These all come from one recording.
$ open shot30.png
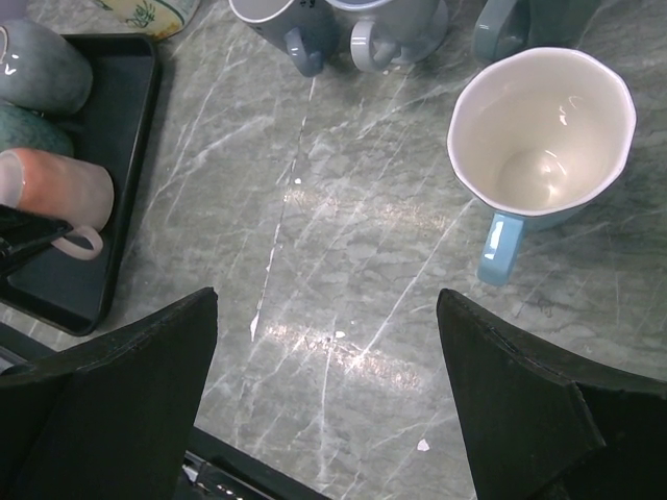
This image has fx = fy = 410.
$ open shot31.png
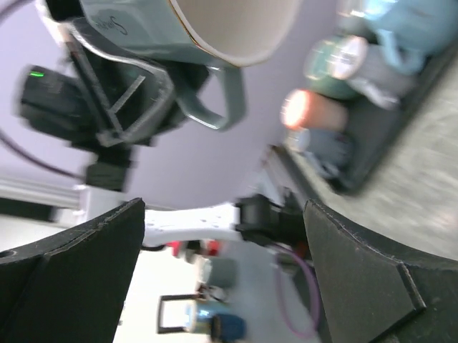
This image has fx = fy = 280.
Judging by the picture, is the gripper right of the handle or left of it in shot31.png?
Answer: left
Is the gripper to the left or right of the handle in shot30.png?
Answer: left
